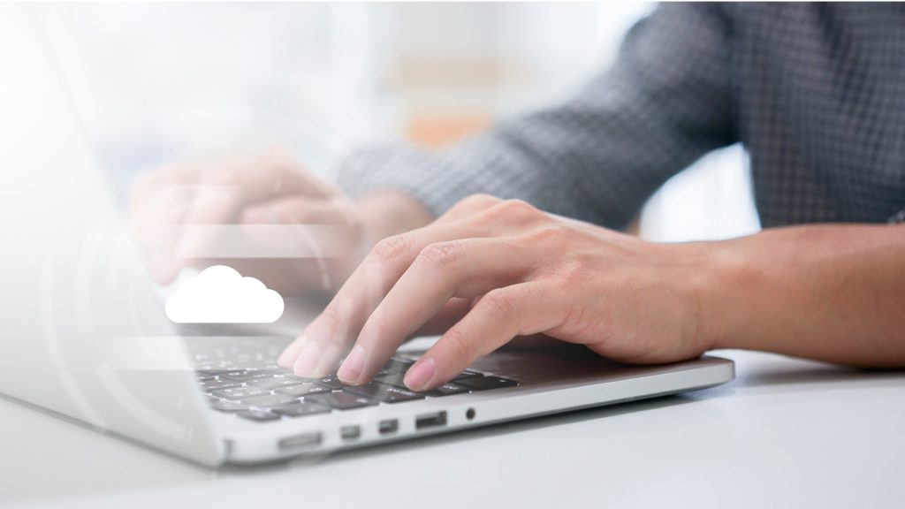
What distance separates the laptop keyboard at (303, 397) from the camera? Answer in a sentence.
That's 22.0 inches.
